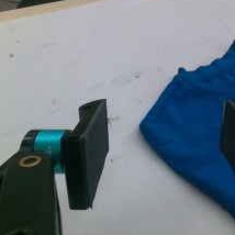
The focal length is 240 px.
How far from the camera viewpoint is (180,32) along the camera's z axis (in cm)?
35.7

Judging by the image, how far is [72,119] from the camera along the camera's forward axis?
0.733 ft

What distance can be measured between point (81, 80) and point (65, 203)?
138 millimetres

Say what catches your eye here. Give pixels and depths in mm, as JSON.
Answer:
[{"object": "shirt", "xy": [219, 87], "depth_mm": 252}]

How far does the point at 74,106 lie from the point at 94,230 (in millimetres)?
119

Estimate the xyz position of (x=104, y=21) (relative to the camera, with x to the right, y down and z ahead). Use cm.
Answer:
(-1.9, -14.8, 37.1)

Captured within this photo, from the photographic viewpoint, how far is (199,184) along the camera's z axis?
17.0cm

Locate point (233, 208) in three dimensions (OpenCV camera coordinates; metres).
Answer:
(0.079, 0.062, 0.156)

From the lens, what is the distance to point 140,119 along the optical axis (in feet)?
0.74

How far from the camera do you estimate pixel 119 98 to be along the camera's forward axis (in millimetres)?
246

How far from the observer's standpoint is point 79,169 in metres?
0.08

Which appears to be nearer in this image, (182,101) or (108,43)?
(182,101)

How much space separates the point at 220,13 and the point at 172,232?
40.9 cm

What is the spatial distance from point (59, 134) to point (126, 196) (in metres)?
0.10

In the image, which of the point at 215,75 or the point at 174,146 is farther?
the point at 215,75

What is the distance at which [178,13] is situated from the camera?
410mm

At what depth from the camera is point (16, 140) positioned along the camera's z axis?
20.6cm

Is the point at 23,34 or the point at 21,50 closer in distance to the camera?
the point at 21,50
